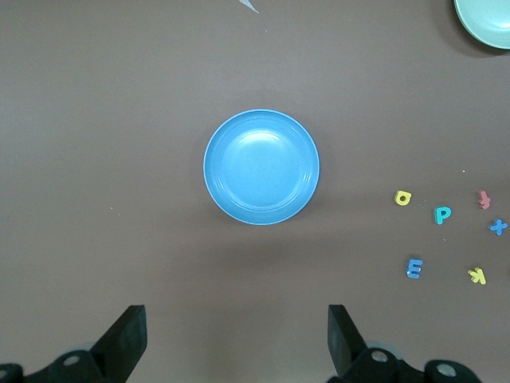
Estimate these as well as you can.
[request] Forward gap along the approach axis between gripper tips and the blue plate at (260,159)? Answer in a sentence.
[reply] Along the gripper's pointing direction, the blue plate at (260,159) lies ahead of the fingertips by 15 inches.
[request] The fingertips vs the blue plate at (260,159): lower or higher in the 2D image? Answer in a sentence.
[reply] In the 2D image, the fingertips appear lower than the blue plate at (260,159).
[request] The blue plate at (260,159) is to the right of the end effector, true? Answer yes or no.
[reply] yes
